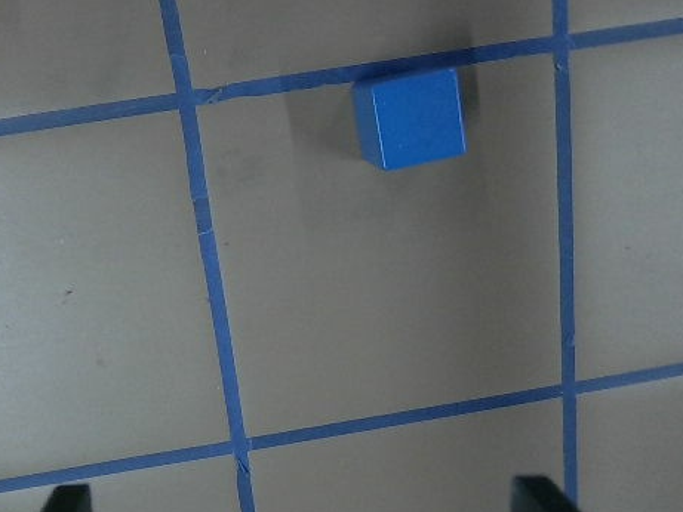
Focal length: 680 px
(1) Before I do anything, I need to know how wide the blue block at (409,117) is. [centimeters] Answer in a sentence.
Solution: Width-wise, the blue block at (409,117) comes in at 6.2 cm.
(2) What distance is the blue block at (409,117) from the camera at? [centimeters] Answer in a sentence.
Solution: The distance between the lens and the blue block at (409,117) is 38.2 cm.
